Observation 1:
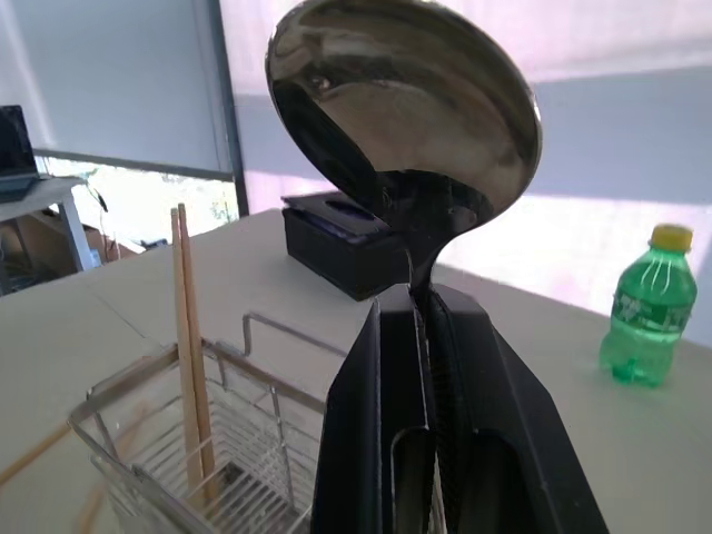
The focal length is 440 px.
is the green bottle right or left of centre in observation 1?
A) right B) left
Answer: A) right
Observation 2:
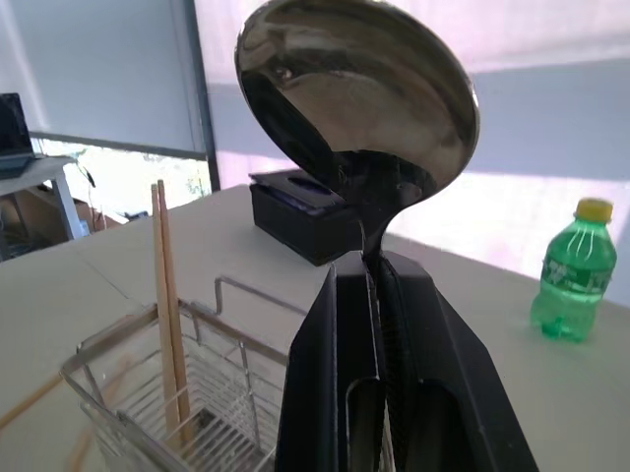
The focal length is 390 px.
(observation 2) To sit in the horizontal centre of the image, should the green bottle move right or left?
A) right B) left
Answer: B) left
